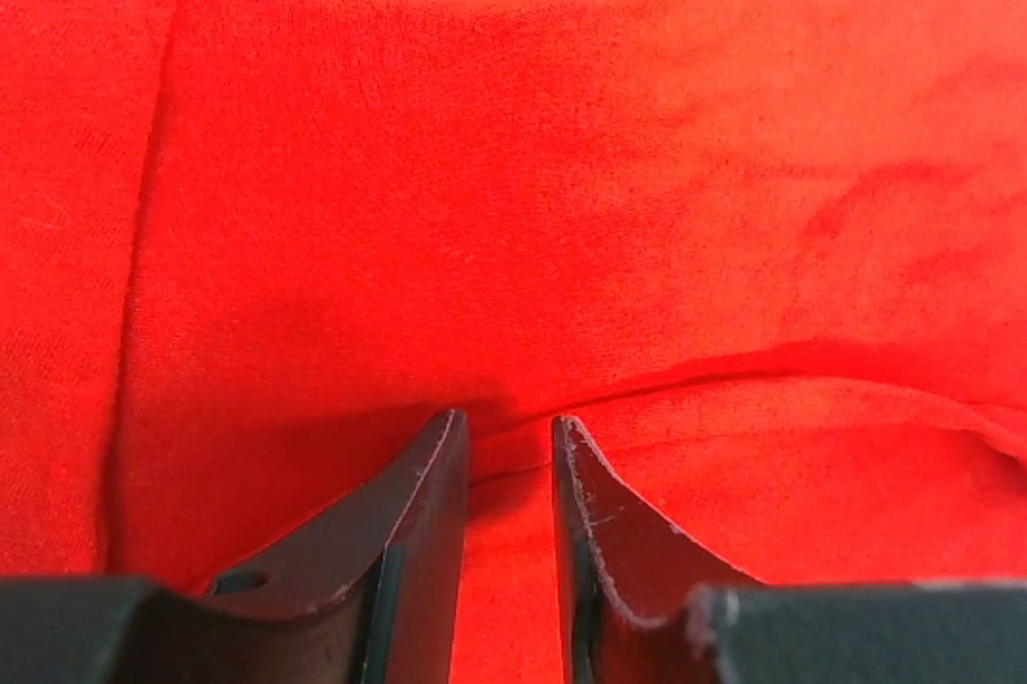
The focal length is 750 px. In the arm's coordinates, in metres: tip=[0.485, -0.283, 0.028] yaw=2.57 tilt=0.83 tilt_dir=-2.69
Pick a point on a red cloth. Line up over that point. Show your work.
Red cloth: pixel (725, 152)
Going straight down, the gripper lands at: (481, 411)
Error right in the picture ~ 0.066 m
Error up in the picture ~ 0.056 m
Picture right, in the arm's axes = (cos(yaw), sin(yaw)) = (cos(2.57), sin(2.57)) = (-0.841, 0.541)
Picture up, in the arm's axes = (-sin(yaw), cos(yaw)) = (-0.541, -0.841)
Move = error right * picture right + error up * picture up = 0.066 * (-0.841, 0.541) + 0.056 * (-0.541, -0.841) = (-0.086, -0.011) m
Target = tip + move = (0.485, -0.283) + (-0.086, -0.011) = (0.399, -0.294) m
Distance to move = sqrt((-0.086)**2 + (-0.011)**2) = 0.087 m
Lined up before moving (within 0.02 m)? 0.087 >= 0.02, so no
